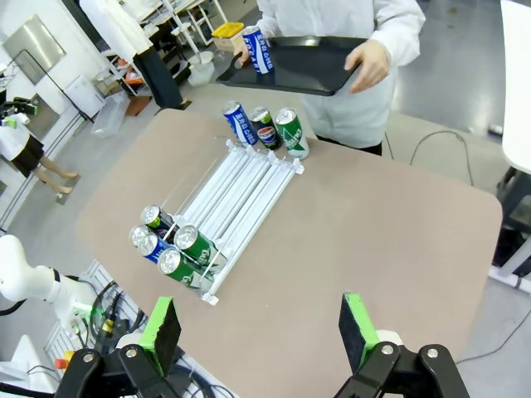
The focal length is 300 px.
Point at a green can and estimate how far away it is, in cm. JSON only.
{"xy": [188, 240], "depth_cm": 54.3}
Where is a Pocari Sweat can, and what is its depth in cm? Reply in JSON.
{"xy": [253, 37], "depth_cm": 68.7}
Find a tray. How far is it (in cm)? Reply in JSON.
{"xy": [309, 61], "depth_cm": 72.0}
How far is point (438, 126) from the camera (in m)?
1.687
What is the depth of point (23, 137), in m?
2.075
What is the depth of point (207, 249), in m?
0.579
